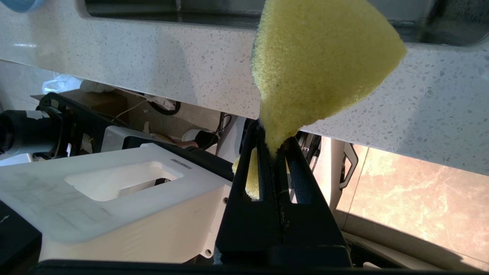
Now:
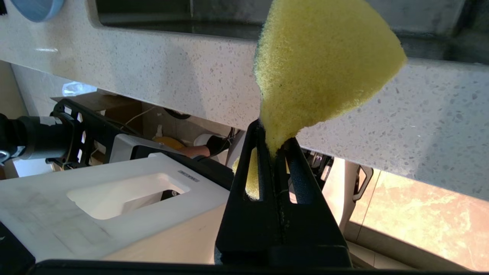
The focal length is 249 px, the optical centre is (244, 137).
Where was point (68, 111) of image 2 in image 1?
[55, 105]
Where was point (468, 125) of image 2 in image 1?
[438, 99]
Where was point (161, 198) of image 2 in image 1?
[155, 183]
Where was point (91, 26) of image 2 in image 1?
[79, 17]
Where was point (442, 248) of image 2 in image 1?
[422, 230]
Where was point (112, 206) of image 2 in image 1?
[108, 193]
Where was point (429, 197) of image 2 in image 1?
[410, 183]
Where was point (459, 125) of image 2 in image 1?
[430, 100]
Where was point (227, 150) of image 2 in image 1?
[215, 145]
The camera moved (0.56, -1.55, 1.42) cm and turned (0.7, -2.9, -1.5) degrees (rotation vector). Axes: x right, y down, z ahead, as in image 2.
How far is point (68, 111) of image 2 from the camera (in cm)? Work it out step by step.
Match in image 1: (55, 105)
Lens distortion: small
Corrected for the turn = (55, 105) rotated by (-0.7, 2.9, 1.5) degrees = (75, 105)
Parallax in x = 75 − 68 = 7 px, too small to triangulate
Estimated depth ≈ 53.2 cm
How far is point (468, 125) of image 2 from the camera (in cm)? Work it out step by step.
Match in image 1: (438, 99)
Lens distortion: small
Corrected for the turn = (438, 99) rotated by (-0.7, 2.9, 1.5) degrees = (460, 106)
Parallax in y = 106 − 125 = -19 px
Pixels from centre = 106 − 137 = -31 px
Depth = (focal length × move down − pixels from centre × move ahead) ÷ parallax = (249 × (-1.55) − (-31) × 1.42) ÷ (-19) = (-385.95 − (-44.02)) ÷ (-19) = -341.93 ÷ (-19) = 18.0 cm
